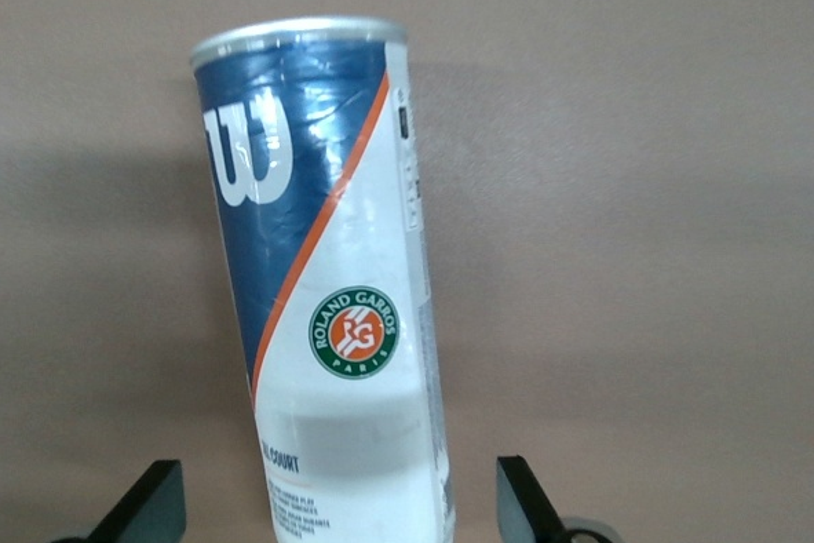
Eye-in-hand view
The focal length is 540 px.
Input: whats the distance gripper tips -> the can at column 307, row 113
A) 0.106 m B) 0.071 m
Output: A) 0.106 m
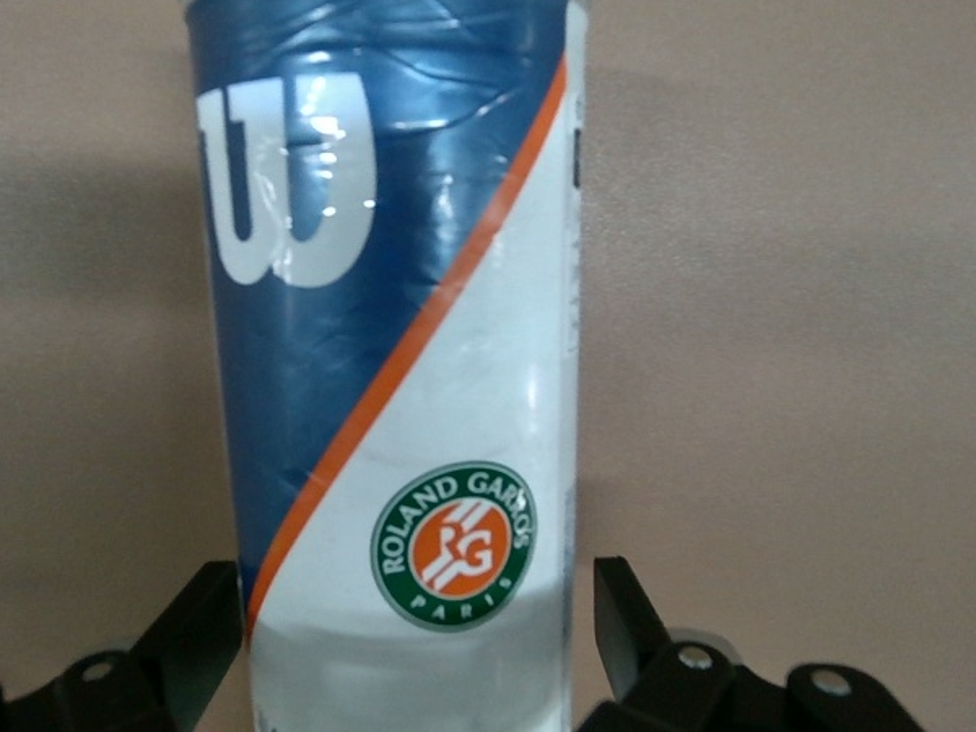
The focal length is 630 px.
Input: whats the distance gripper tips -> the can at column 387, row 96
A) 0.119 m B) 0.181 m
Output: A) 0.119 m
